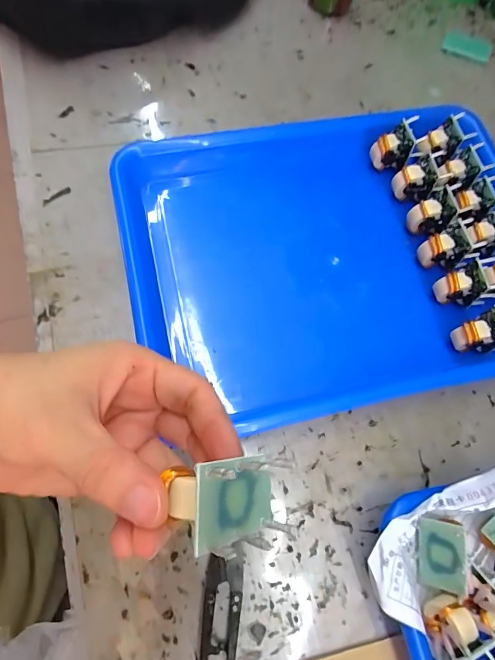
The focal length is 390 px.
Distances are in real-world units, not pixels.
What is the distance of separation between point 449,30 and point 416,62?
0.068 m

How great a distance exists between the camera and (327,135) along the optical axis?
0.348 metres

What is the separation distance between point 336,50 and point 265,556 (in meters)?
0.481

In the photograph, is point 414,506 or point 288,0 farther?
point 288,0

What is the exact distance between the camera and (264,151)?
1.120 feet

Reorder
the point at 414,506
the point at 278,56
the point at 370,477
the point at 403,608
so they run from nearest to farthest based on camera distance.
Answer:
1. the point at 403,608
2. the point at 414,506
3. the point at 370,477
4. the point at 278,56

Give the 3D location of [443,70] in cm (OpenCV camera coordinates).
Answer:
(20.4, -26.8, 42.2)

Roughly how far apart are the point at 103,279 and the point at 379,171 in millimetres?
262

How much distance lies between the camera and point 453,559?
0.230 m

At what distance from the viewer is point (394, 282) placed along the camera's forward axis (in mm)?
335

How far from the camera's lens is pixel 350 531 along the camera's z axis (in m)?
0.262

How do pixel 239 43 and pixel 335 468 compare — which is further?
pixel 239 43

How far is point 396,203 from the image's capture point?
14.08 inches

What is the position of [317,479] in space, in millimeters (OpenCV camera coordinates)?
(49, 105, 271)

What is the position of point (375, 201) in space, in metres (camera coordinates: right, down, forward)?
(0.114, -0.114, 0.356)

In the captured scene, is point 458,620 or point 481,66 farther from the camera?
point 481,66

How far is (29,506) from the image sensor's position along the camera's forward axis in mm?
314

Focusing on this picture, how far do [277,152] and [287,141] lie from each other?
0.040 feet

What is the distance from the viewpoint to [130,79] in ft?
1.279

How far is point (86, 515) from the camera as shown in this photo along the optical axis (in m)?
0.251

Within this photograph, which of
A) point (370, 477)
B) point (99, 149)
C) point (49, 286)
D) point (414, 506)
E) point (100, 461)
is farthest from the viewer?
point (99, 149)

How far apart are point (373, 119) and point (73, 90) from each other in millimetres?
282

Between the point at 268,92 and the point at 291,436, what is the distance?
33.1 cm
